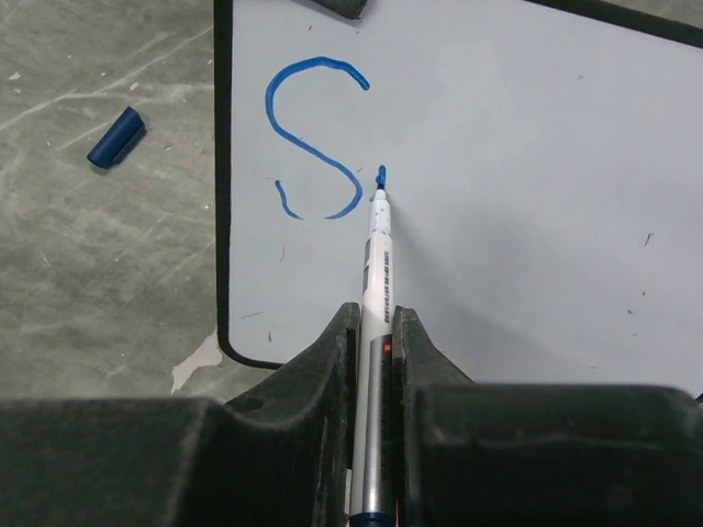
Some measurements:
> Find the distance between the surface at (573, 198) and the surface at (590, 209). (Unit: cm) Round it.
1 centimetre
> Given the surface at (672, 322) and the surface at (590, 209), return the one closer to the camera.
The surface at (590, 209)
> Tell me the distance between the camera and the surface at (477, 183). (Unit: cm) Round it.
20 centimetres
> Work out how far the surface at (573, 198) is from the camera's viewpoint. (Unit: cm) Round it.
20 centimetres
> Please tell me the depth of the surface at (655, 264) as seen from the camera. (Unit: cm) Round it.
22 centimetres
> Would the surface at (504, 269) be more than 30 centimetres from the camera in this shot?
No
